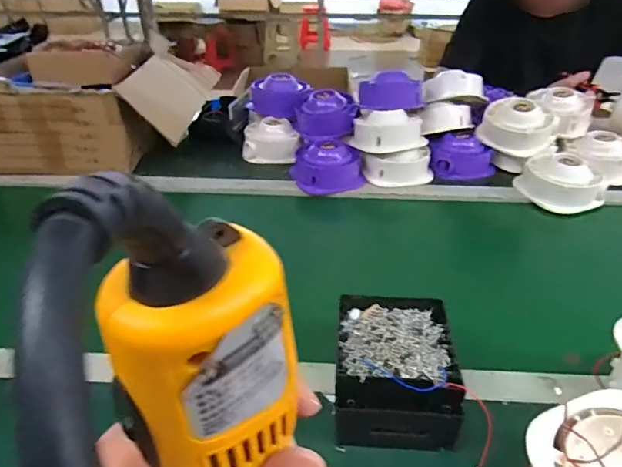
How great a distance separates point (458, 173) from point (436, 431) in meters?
0.603

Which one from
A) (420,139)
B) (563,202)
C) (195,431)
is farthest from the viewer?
(420,139)

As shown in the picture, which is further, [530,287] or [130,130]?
[530,287]

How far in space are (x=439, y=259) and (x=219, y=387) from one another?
105.0 centimetres

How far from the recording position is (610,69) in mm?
1244

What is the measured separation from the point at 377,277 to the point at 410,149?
0.345 m

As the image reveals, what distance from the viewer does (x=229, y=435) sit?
0.114 meters

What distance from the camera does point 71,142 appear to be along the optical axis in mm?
849

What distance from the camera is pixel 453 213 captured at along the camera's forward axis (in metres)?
1.061

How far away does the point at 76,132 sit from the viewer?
840 mm

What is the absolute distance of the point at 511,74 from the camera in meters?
1.285

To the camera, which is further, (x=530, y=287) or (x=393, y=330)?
(x=530, y=287)

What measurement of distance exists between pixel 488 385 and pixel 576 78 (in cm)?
91.1

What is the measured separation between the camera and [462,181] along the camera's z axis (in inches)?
36.05

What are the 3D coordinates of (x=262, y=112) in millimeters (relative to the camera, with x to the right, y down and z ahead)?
(-111, -281, 1050)

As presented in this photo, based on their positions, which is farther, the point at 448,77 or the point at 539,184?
the point at 448,77

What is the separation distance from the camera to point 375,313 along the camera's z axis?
50.8 centimetres

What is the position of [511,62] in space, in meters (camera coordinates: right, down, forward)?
(0.573, -0.489, 1.273)

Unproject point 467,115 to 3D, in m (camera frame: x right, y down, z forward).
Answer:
(0.328, -0.246, 0.936)

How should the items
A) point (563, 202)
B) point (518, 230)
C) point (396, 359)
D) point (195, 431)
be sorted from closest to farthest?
point (195, 431)
point (396, 359)
point (563, 202)
point (518, 230)

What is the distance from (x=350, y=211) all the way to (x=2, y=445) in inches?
29.40

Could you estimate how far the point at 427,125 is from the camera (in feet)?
3.072

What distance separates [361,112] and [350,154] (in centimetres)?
12.3
